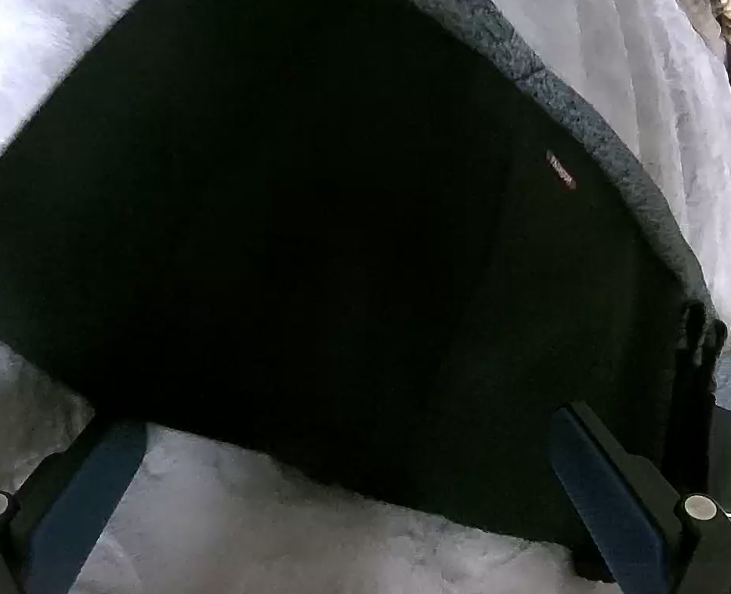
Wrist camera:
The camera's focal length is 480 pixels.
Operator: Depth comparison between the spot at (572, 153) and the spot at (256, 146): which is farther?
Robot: The spot at (572, 153).
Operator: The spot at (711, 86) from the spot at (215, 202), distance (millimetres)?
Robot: 623 mm.
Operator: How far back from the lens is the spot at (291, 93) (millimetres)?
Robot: 114 mm.
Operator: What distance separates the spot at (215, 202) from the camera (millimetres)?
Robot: 103 mm.
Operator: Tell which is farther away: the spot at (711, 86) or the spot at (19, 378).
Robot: The spot at (711, 86).
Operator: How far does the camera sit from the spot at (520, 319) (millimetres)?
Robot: 161 mm.
